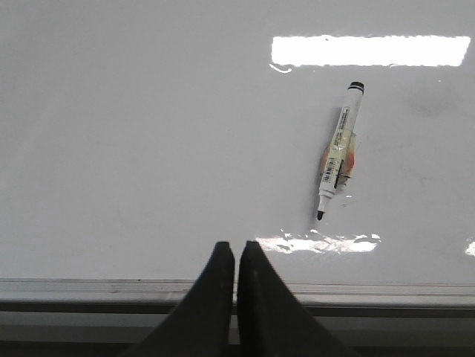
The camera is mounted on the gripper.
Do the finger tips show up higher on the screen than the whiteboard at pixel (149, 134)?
no
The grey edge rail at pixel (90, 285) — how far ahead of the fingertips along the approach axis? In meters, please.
0.16
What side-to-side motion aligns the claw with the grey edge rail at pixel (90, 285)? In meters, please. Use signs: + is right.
-0.12
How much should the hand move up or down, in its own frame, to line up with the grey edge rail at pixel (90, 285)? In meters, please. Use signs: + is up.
-0.14
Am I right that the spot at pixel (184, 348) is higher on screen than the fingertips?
no
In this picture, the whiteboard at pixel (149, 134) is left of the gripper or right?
left
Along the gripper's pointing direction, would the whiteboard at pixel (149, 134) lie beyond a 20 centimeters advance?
yes
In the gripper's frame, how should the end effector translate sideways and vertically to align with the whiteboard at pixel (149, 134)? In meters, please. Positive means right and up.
(-0.08, -0.03)
